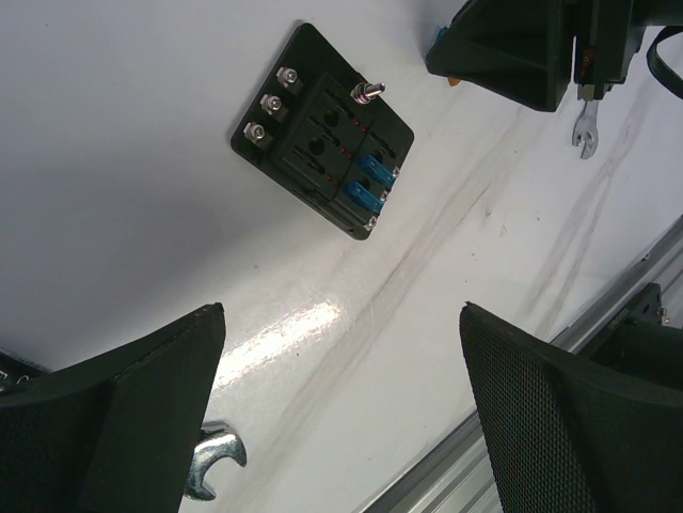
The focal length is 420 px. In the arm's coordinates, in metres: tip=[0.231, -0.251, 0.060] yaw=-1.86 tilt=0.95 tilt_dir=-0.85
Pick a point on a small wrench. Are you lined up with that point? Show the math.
Small wrench: at (587, 123)
Spot straight below the gripper: (257, 286)
Error right in the image ≈ 0.303 m
Error up in the image ≈ 0.108 m
Image right, in the arm's axes = (cos(yaw), sin(yaw)) = (cos(-1.86), sin(-1.86)) = (-0.285, -0.958)
Image up, in the arm's axes = (-sin(yaw), cos(yaw)) = (0.958, -0.285)
Move = error right × image right + error up × image up = 0.303 × (-0.285, -0.958) + 0.108 × (0.958, -0.285) = (0.017, -0.321) m
Target = tip + move = (0.231, -0.251) + (0.017, -0.321) = (0.248, -0.572) m
Distance to move = √(0.017² + (-0.321)²) = 0.321 m
Lined up (within 0.02 m)? 0.321 ≥ 0.02, so no
